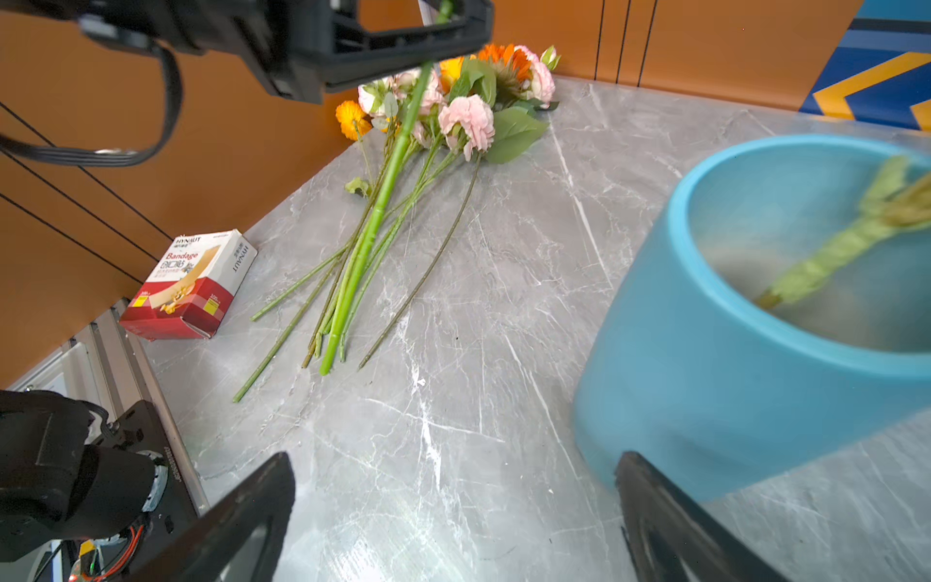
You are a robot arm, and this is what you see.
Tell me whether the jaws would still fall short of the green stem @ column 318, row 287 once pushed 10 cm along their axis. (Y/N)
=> Y.
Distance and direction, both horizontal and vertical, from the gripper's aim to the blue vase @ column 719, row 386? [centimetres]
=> right: 7.5, then up: 2.2
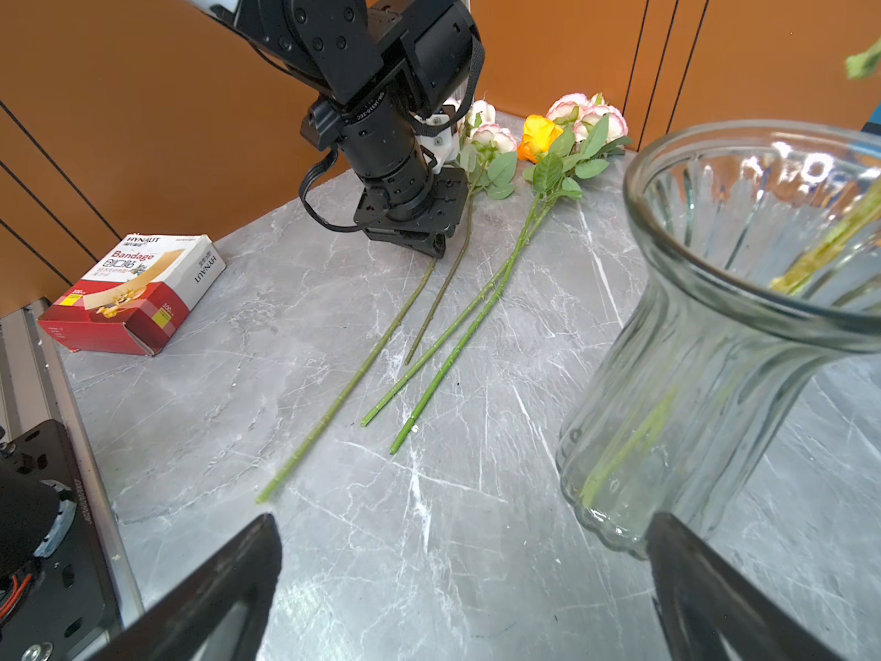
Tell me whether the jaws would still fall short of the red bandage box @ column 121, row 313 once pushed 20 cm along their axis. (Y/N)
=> Y.
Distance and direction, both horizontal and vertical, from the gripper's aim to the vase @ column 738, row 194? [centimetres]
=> right: 10.7, then up: 6.4
